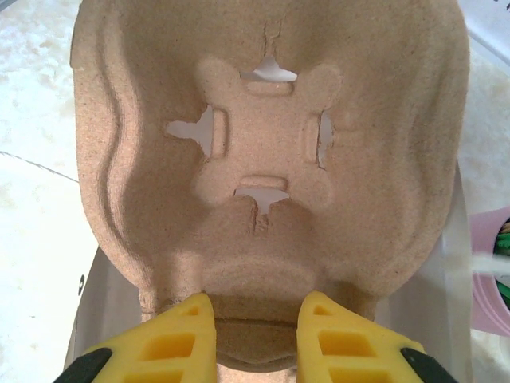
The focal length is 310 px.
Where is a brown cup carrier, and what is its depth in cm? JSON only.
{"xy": [358, 223], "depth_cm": 10.5}
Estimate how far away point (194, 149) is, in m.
0.119
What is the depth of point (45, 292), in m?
0.323
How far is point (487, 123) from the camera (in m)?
0.422
